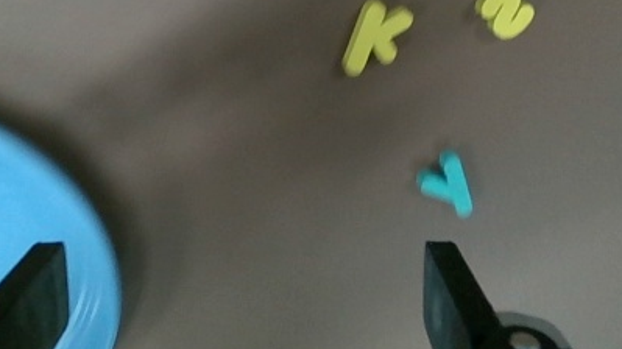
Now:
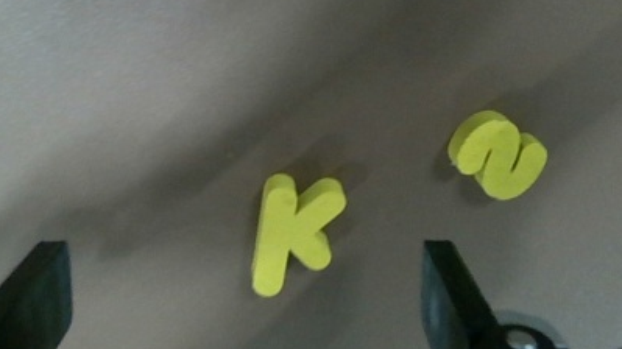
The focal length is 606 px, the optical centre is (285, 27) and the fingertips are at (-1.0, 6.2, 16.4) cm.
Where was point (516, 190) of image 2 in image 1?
[512, 34]
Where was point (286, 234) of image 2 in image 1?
[372, 36]
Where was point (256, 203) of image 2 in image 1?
[356, 13]
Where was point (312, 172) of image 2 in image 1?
[395, 0]
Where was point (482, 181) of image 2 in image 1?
[493, 25]
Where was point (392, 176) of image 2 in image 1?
[440, 13]
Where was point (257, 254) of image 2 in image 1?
[351, 47]
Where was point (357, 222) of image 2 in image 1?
[414, 39]
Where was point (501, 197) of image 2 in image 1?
[502, 37]
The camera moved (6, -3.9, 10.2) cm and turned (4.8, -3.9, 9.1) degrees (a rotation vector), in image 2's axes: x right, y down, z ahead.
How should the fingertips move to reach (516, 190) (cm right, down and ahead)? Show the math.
Same point in image 1: (512, 34)
Lens distortion: small
With the camera's turn undone = (512, 34) rotated by (-4.8, 3.9, -9.1) degrees = (563, 45)
Shift in y = 45 − 190 = -145 px
Pixels from centre = 45 − 27 = 18 px
Depth = (focal length × move down − pixels from centre × move ahead) / shift = (606 × (-3.9) − 18 × 10.2) / (-145) = (-2363.4 − 183.6) / (-145) = -2547 / (-145) = 17.6 cm
Right of the camera = (x − centre x) × depth / focal length = (516 − 285) × 17.6 / 606 = 6.7 cm
Down from the camera = (y − centre y) × depth / focal length = (190 − 27) × 17.6 / 606 = 4.7 cm
From the fingertips = (right, down, depth) − fingertips = (6.7, 4.7, 17.6) − (-1.0, 6.2, 16.4) = (7.7, -1.5, 1.2) cm
Between the fingers? no
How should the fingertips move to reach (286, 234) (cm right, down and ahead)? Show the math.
Same point in image 1: (372, 36)
Lens distortion: small
With the camera's turn undone = (372, 36) rotated by (-4.8, 3.9, -9.1) degrees = (419, 70)
Shift in y = 70 − 234 = -164 px
Pixels from centre = 70 − 27 = 43 px
Depth = (focal length × move down − pixels from centre × move ahead) / shift = (606 × (-3.9) − 43 × 10.2) / (-164) = (-2363.4 − 438.6) / (-164) = -2802 / (-164) = 17.1 cm
Right of the camera = (x − centre x) × depth / focal length = (286 − 285) × 17.1 / 606 = 0.0 cm
Down from the camera = (y − centre y) × depth / focal length = (234 − 27) × 17.1 / 606 = 5.8 cm
From the fingertips = (right, down, depth) − fingertips = (0.0, 5.8, 17.1) − (-1.0, 6.2, 16.4) = (1.0, -0.4, 0.7) cm
Between the fingers? maybe
